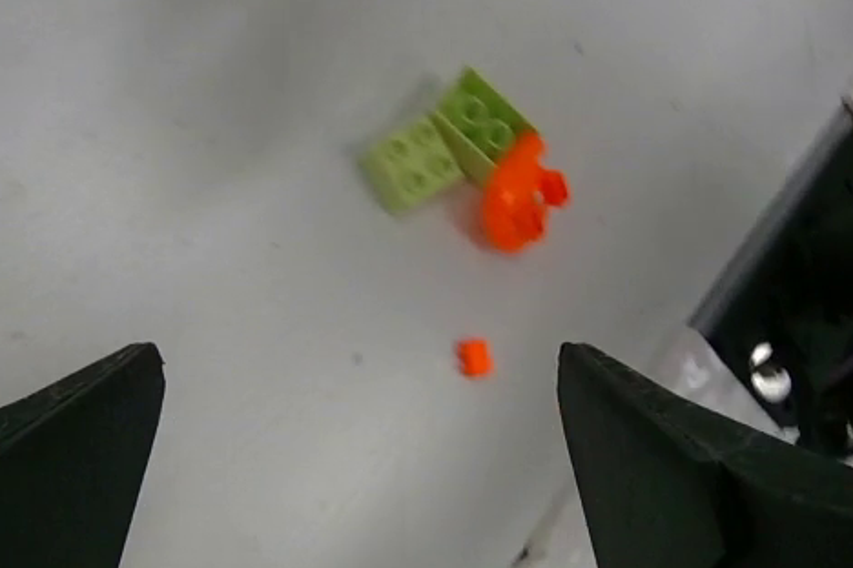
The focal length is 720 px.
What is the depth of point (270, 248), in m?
0.300
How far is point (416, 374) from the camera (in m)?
0.314
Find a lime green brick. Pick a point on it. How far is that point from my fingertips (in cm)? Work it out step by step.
Where the fingertips would meet: at (354, 359), depth ≈ 14.9 cm
Lime green brick: at (407, 166), depth ≈ 30.7 cm
Ahead = object depth - fingertip depth = 30.7 - 14.9 = 15.8 cm
Right of the fingertips ≈ 1.7 cm
Down from the fingertips ≈ -6.6 cm
Distance = sqrt(ahead^2 + right^2 + down^2) = sqrt(15.8^2 + 1.7^2 + (-6.6)^2) = 17.2 cm
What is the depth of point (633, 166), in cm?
37.6
